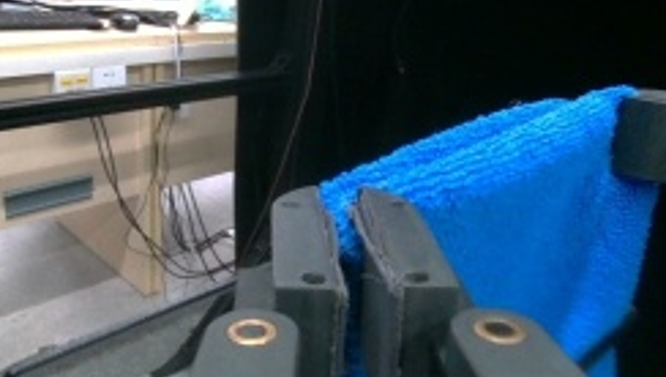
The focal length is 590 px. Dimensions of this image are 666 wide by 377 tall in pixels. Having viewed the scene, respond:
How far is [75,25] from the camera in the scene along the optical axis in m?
1.359

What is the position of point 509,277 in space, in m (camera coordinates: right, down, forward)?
(0.050, 0.025, 0.174)

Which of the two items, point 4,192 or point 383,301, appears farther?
point 4,192

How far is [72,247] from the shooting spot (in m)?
1.841

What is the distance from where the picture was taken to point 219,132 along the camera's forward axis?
163.7 centimetres

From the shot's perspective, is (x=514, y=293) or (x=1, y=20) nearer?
(x=514, y=293)

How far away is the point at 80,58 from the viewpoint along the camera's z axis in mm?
1257

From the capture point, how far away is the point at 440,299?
0.078 metres

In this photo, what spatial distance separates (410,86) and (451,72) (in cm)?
10.9

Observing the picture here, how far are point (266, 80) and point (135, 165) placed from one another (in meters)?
0.451

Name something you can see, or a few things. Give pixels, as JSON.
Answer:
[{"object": "blue towel", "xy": [500, 233]}]

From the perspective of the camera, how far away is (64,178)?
1.353m

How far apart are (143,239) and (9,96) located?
1.874 feet

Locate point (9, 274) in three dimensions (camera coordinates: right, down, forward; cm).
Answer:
(-95.8, 25.4, 166.1)

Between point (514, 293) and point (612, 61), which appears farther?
point (612, 61)

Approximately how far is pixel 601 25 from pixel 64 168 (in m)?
1.143

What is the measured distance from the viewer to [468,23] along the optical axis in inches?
48.19

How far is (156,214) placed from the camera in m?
1.576
